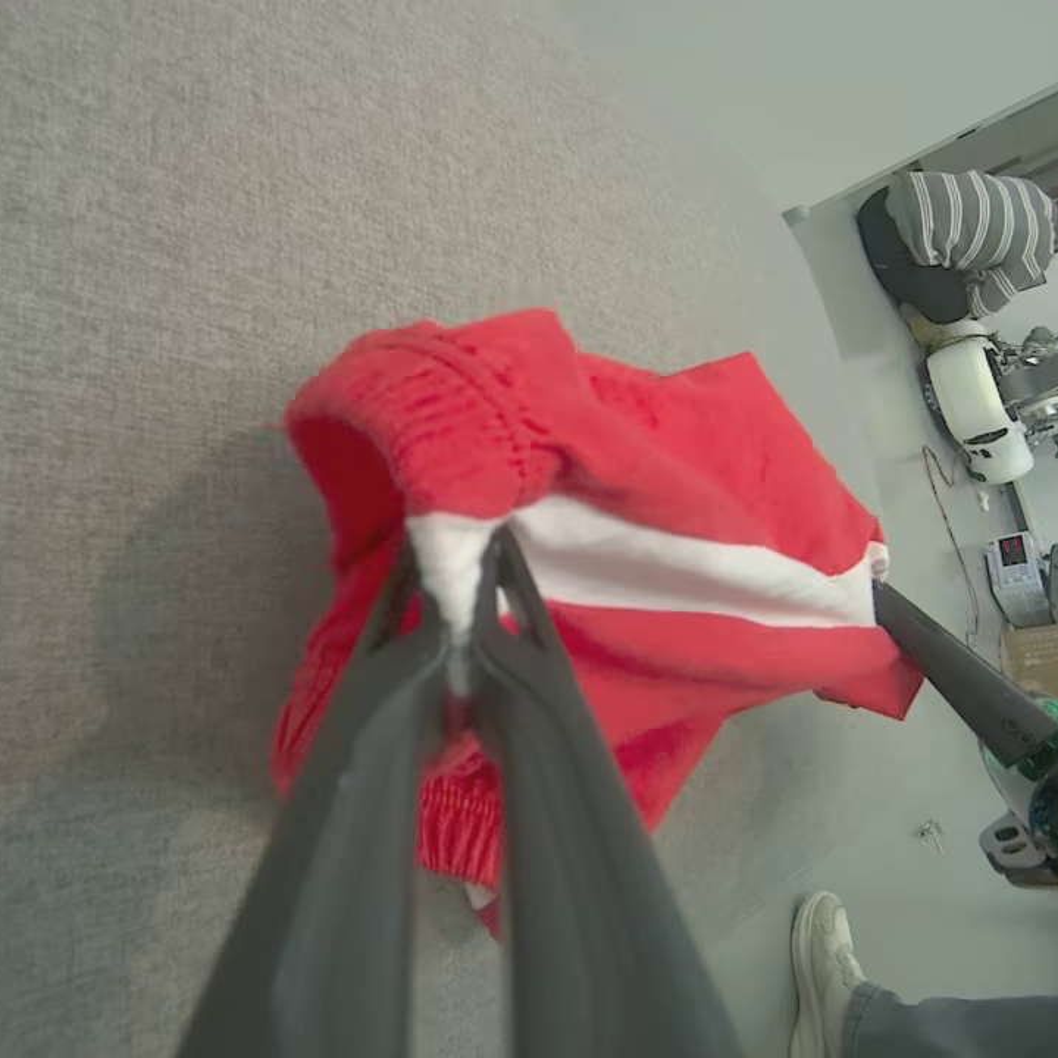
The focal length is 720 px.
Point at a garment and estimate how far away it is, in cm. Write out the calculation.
Location: (974, 218)
Opposite edges: (907, 243), (1054, 243)
Size in the image = 1054 − 907 = 147 px
Physical size ≈ 44.1 cm
Depth = focal length × physical size ÷ size in the image = 720 × 44.1 ÷ 147 = 216.0 cm
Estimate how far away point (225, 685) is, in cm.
14.4
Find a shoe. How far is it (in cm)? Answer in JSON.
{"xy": [825, 942], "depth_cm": 90.9}
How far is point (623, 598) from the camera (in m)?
0.16
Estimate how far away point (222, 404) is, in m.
0.15
